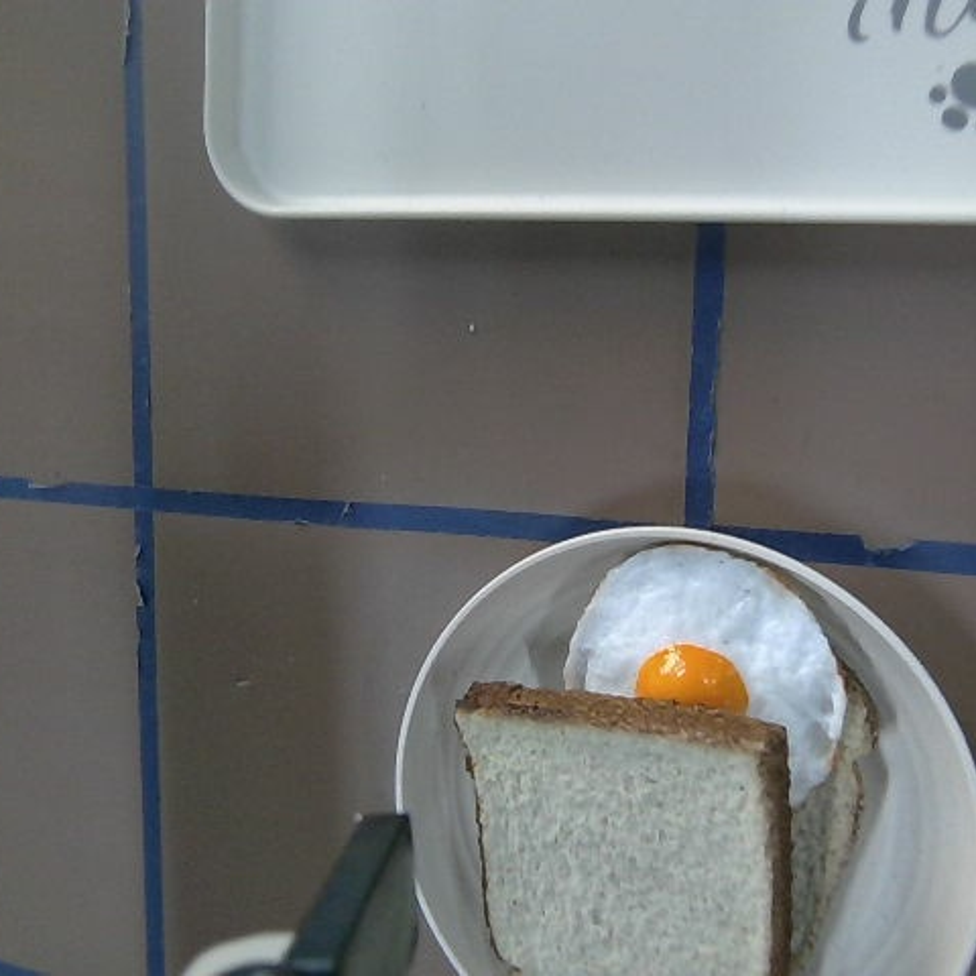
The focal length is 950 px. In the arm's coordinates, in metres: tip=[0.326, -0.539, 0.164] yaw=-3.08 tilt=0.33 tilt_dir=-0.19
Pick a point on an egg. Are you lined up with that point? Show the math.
Egg: pixel (694, 625)
Going straight down, the gripper lands at: (804, 660)
Error right in the image ≈ -0.033 m
Error up in the image ≈ 0.010 m
Image right, in the arm's axes = (cos(yaw), sin(yaw)) = (cos(-3.08), sin(-3.08)) = (-0.998, -0.062)
Image up, in the arm's axes = (-sin(yaw), cos(yaw)) = (0.062, -0.998)
Move = error right × image right + error up × image up = -0.033 × (-0.998, -0.062) + 0.010 × (0.062, -0.998) = (0.034, -0.008) m
Goal = tip + move = (0.326, -0.539) + (0.034, -0.008) = (0.360, -0.547) m
Distance to move = √(0.034² + (-0.008)²) = 0.035 m
Lined up (within 0.02 m)? 0.035 ≥ 0.02, so no
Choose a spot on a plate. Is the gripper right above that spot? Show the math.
Plate: pixel (907, 913)
Going straight down, the gripper lands at: (804, 660)
Error right in the image ≈ 0.029 m
Error up in the image ≈ -0.084 m
Image right, in the arm's axes = (cos(yaw), sin(yaw)) = (cos(-3.08), sin(-3.08)) = (-0.998, -0.062)
Image up, in the arm's axes = (-sin(yaw), cos(yaw)) = (0.062, -0.998)
Move = error right × image right + error up × image up = 0.029 × (-0.998, -0.062) + (-0.084) × (0.062, -0.998) = (-0.034, 0.082) m
Goal = tip + move = (0.326, -0.539) + (-0.034, 0.082) = (0.292, -0.457) m
Distance to move = √((-0.034)² + 0.082²) = 0.089 m
Lined up (within 0.02 m)? 0.089 ≥ 0.02, so no
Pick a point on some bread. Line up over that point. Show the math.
Bread: pixel (645, 842)
Going straight down, the gripper lands at: (804, 660)
Error right in the image ≈ -0.049 m
Error up in the image ≈ -0.058 m
Image right, in the arm's axes = (cos(yaw), sin(yaw)) = (cos(-3.08), sin(-3.08)) = (-0.998, -0.062)
Image up, in the arm's axes = (-sin(yaw), cos(yaw)) = (0.062, -0.998)
Move = error right × image right + error up × image up = -0.049 × (-0.998, -0.062) + (-0.058) × (0.062, -0.998) = (0.045, 0.061) m
Goal = tip + move = (0.326, -0.539) + (0.045, 0.061) = (0.371, -0.478) m
Distance to move = √(0.045² + 0.061²) = 0.076 m
Lined up before moving (within 0.02 m)? 0.076 ≥ 0.02, so no
